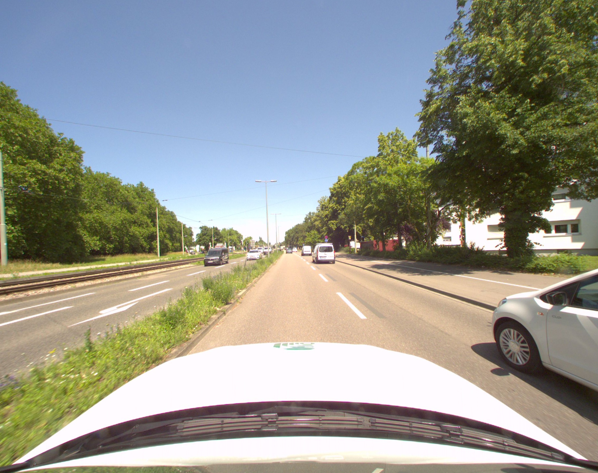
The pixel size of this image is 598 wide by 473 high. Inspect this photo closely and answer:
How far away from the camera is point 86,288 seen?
1185cm

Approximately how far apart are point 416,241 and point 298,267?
39.2 feet

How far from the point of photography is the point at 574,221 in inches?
814

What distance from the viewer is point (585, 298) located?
8.13ft

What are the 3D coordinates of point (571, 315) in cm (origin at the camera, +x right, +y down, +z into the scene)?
(268, 77, 257)

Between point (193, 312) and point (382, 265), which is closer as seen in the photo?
point (193, 312)

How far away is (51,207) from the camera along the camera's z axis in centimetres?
2669

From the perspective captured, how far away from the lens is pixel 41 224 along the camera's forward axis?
2598cm

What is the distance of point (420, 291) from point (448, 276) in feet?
10.9

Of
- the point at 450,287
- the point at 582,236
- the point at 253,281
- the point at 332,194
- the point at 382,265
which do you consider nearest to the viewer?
the point at 450,287

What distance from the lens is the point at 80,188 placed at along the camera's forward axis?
29.7m

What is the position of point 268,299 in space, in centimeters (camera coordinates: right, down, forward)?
(-91, 186, 745)

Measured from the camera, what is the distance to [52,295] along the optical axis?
10.1 meters

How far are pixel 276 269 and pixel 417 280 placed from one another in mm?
9926

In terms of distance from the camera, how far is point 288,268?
18.3 m

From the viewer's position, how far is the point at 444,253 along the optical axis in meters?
17.1

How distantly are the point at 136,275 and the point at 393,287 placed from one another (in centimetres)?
1688

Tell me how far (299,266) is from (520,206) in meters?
13.2

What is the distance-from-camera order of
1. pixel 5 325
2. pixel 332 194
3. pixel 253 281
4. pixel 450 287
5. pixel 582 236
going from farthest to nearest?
1. pixel 332 194
2. pixel 582 236
3. pixel 253 281
4. pixel 450 287
5. pixel 5 325

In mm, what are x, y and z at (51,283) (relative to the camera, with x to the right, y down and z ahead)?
(-13385, 2515, 13207)

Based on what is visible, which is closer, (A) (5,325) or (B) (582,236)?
(A) (5,325)

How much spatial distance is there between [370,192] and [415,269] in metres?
14.5

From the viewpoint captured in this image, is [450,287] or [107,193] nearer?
[450,287]
